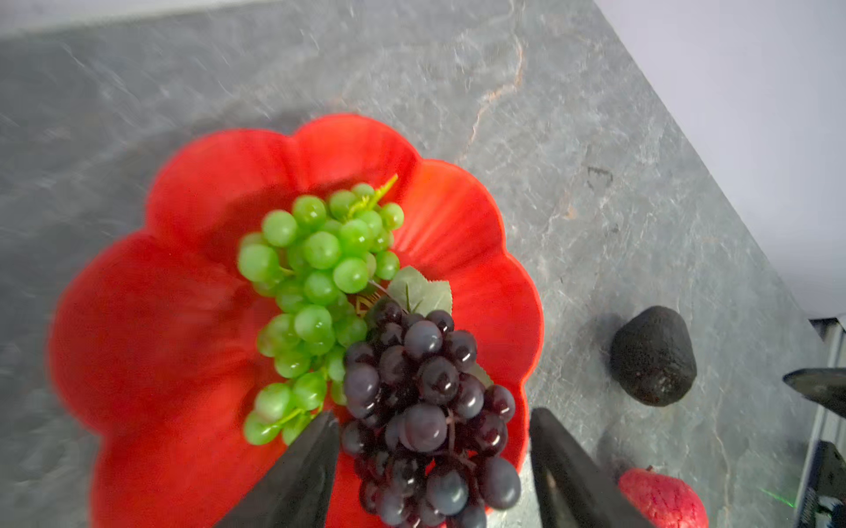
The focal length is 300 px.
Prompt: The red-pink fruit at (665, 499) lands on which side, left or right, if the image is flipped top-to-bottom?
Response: right

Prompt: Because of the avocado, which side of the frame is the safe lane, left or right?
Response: left

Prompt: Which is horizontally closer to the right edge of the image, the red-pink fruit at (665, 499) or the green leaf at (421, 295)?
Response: the red-pink fruit

